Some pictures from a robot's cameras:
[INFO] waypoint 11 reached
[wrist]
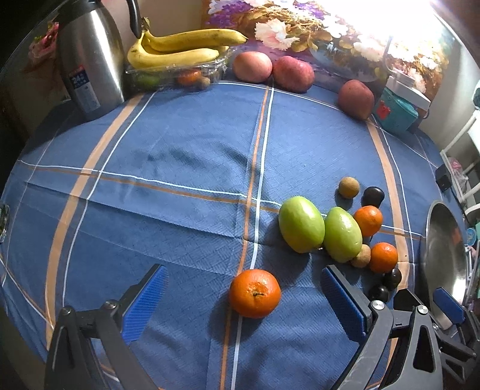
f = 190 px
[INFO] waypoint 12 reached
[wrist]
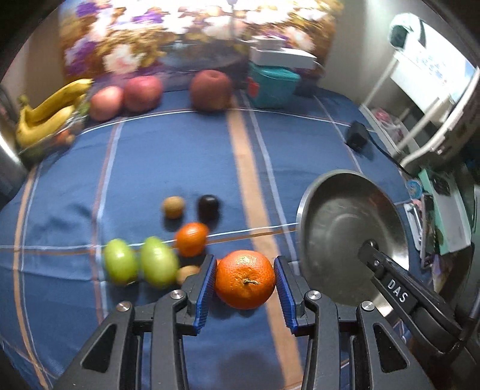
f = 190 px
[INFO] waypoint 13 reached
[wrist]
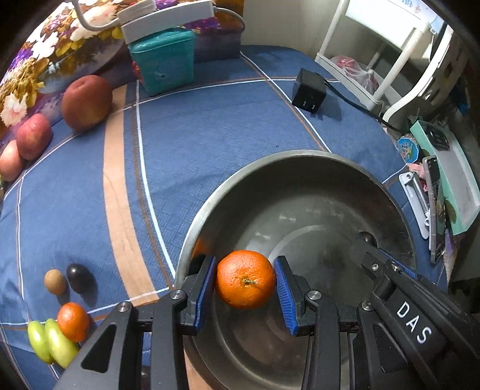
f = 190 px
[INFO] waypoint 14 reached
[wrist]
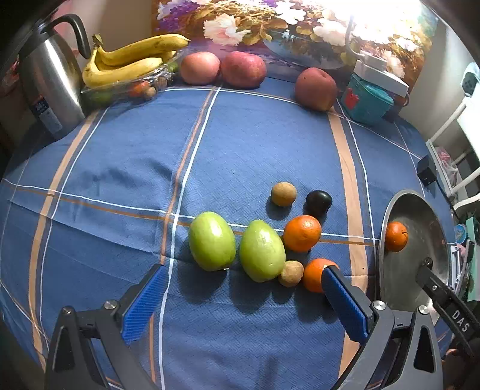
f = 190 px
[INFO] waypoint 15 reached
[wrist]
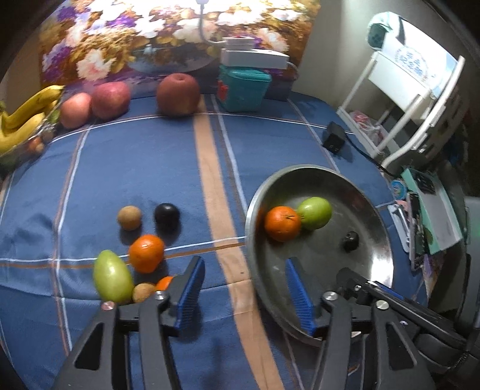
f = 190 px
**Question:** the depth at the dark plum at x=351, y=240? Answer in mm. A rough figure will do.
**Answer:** approximately 215 mm

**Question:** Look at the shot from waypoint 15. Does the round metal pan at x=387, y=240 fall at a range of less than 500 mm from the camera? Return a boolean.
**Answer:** true

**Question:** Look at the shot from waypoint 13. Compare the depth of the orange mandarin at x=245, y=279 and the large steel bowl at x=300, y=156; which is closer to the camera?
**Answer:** the orange mandarin

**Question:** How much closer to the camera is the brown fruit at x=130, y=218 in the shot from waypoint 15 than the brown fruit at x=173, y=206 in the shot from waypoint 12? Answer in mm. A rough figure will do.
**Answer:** 35 mm

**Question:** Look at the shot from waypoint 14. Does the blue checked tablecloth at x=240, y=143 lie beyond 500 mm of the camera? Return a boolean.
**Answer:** false

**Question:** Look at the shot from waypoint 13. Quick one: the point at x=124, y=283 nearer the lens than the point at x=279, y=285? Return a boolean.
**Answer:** false

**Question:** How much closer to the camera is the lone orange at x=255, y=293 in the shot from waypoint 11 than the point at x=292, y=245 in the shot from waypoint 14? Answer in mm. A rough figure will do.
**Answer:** 41 mm

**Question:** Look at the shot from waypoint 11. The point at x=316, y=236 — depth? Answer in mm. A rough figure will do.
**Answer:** approximately 141 mm

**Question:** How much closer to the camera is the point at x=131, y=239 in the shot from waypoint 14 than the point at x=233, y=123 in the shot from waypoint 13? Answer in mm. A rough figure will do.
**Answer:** 25 mm

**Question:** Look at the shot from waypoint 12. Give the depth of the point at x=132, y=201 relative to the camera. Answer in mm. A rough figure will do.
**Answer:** approximately 204 mm

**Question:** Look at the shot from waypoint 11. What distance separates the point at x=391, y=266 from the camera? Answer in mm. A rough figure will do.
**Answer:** approximately 141 mm

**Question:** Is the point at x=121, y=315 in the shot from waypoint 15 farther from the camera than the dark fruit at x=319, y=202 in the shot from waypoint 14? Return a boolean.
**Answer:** false

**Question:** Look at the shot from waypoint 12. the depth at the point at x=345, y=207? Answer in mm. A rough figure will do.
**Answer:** approximately 259 mm

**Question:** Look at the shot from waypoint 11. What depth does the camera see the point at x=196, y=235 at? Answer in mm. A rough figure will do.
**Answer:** approximately 163 mm

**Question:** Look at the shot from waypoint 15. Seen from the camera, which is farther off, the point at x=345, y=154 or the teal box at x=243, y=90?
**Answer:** the point at x=345, y=154

